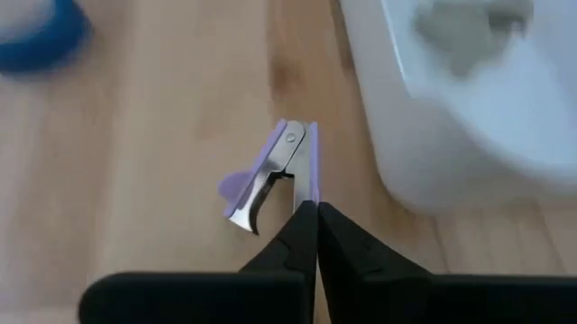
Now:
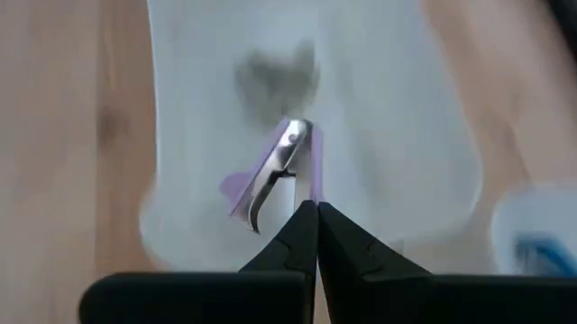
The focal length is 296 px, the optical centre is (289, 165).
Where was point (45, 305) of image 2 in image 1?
[231, 247]
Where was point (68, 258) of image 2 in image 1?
hidden
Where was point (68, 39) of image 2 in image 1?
out of view
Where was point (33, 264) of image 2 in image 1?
[217, 203]
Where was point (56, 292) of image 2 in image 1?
[240, 234]
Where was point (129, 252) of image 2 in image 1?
hidden
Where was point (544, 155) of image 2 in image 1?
out of view
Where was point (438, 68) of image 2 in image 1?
out of view
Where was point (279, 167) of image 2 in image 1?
moved
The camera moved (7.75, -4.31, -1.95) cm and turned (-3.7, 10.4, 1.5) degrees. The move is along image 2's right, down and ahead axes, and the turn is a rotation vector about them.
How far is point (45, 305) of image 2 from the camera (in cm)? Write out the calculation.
Same point in image 1: (231, 247)
Lens distortion: small
With the camera's turn undone = (231, 247) rotated by (3.7, -10.4, -1.5) degrees = (176, 233)
Shift in x = 176 - 45 = 131 px
Pixels from centre = 176 - 289 = -113 px
Depth = (focal length * move right - pixels from centre * move ahead) / shift = (296 * 7.75 - (-113) * (-1.95)) / 131 = (2294 - 220.35) / 131 = 2073.65 / 131 = 15.8 cm
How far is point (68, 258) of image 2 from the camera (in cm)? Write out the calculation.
Same point in image 1: hidden, so can't triangulate
Depth: about 16.4 cm
